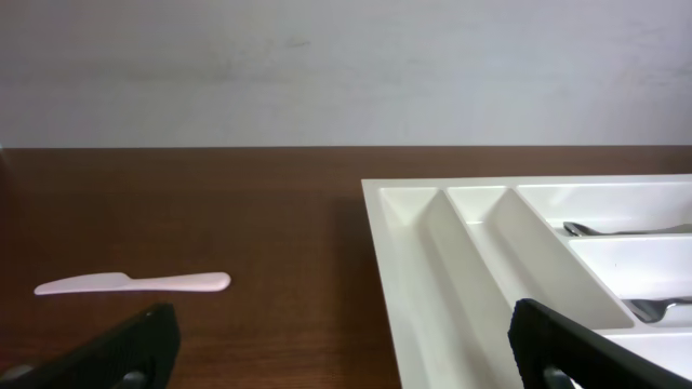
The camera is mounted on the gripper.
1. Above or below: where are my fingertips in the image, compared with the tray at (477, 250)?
below
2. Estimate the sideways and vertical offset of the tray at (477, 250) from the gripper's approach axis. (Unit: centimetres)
11.7 cm to the right; 11.1 cm down
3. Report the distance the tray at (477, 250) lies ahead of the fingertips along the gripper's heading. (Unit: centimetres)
19.1 cm
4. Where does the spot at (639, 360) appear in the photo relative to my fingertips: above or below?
below
